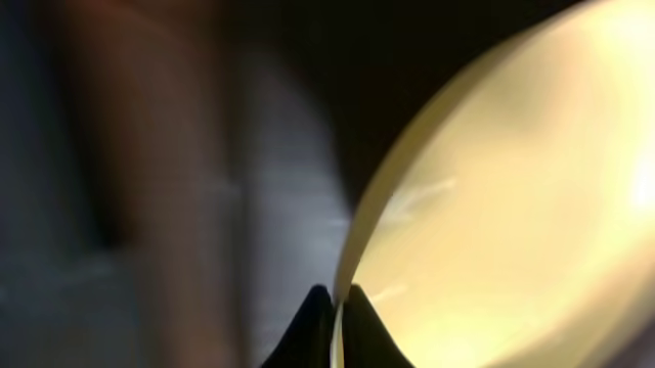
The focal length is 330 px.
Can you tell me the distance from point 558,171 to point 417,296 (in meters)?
0.081

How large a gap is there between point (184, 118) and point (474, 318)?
0.490ft

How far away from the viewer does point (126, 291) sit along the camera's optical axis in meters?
0.172

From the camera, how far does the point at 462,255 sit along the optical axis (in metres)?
0.138

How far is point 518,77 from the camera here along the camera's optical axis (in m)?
0.126

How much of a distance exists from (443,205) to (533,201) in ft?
0.145

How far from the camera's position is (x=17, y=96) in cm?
12.8

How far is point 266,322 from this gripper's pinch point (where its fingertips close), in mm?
104

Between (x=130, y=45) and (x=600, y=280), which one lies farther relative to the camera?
(x=600, y=280)

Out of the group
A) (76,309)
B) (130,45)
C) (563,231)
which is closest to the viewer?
(130,45)

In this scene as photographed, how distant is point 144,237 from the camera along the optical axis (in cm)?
15.8

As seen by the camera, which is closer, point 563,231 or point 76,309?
point 563,231

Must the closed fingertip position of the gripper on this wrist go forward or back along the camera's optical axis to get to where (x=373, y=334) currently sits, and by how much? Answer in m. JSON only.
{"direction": "back", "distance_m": 0.031}

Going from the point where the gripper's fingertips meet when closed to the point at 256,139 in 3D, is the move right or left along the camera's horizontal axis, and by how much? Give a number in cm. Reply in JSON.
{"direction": "left", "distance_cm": 2.9}

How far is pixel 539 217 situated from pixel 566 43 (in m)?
0.071

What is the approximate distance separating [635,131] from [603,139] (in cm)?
1.3

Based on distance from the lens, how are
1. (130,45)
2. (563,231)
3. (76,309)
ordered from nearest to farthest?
1. (130,45)
2. (563,231)
3. (76,309)

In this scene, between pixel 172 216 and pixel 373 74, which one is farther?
pixel 172 216

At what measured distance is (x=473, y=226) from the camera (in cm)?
13.8

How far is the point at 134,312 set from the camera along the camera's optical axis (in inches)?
7.03

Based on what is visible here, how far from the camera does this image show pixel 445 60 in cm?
12.6

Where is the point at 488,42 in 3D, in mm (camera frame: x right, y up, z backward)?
(59, 53, -123)

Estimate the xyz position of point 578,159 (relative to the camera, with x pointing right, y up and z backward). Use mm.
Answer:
(107, 10, -141)

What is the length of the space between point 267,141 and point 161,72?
0.048m

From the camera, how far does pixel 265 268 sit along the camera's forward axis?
16.7 cm

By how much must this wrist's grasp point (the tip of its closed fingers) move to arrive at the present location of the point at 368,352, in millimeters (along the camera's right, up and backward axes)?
(8, 4, 36)

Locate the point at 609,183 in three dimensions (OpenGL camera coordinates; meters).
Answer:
(0.125, 0.000, -0.147)
